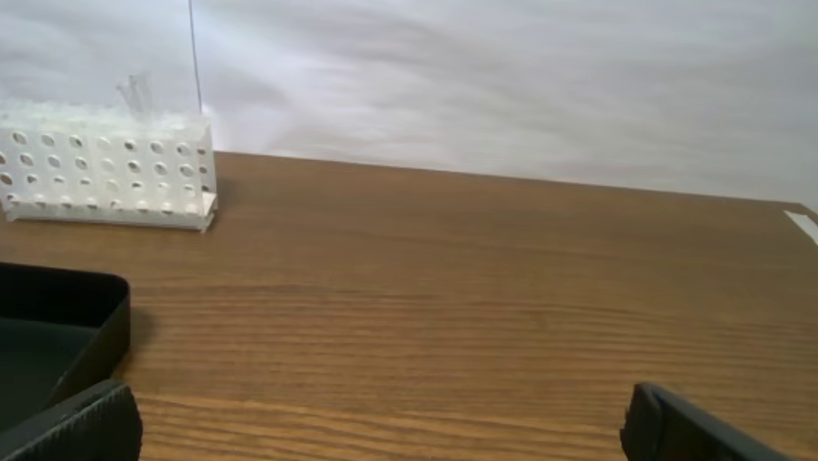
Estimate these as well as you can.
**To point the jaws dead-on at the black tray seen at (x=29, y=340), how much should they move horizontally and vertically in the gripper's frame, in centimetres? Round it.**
Go 24 cm to the left and 13 cm down.

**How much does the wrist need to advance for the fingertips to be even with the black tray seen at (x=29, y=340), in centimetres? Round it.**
Around 19 cm forward.

